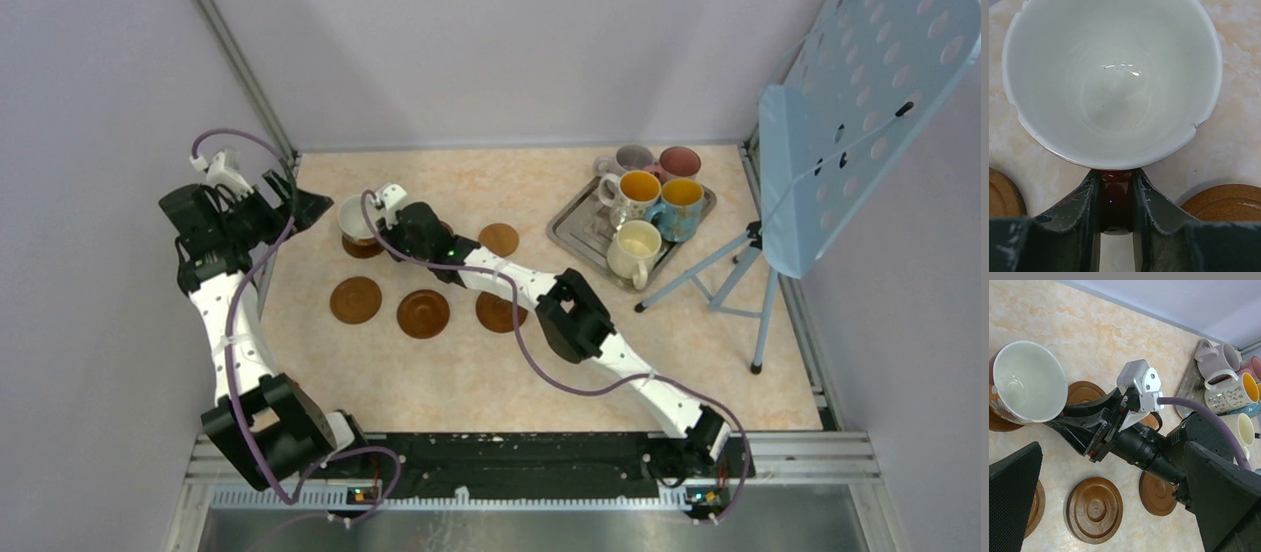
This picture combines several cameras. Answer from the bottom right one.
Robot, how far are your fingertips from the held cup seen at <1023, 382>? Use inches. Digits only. 11.1
